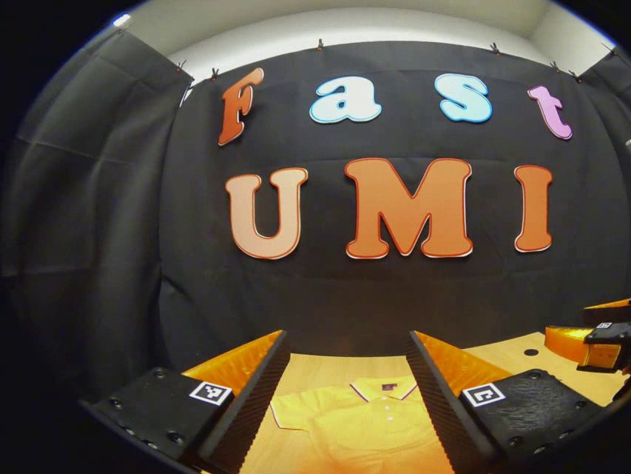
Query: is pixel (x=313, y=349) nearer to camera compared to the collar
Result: no
